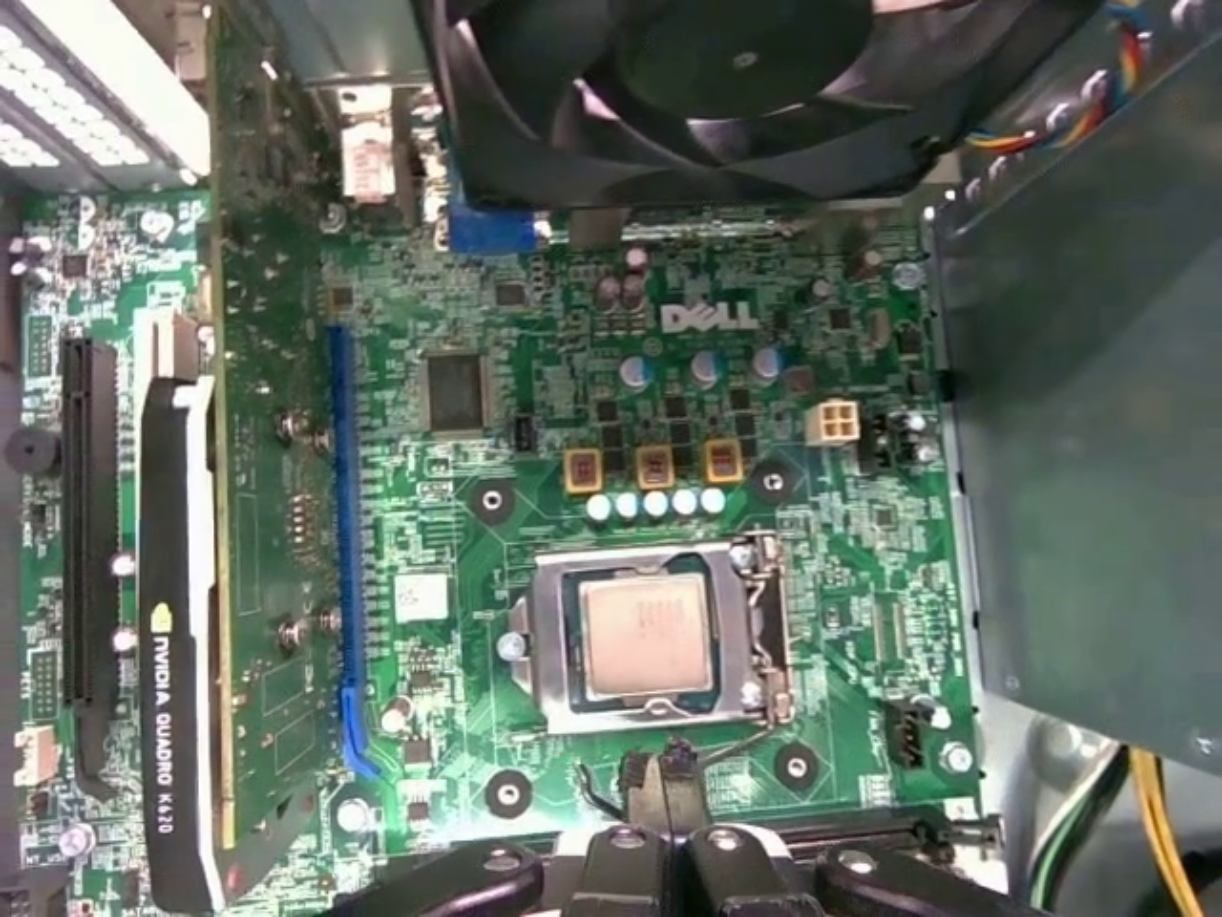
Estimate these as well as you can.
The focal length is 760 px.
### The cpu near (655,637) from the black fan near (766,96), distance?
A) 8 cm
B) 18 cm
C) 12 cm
C

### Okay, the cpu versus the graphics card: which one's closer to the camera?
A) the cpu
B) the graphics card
B

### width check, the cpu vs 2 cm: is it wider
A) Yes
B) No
A

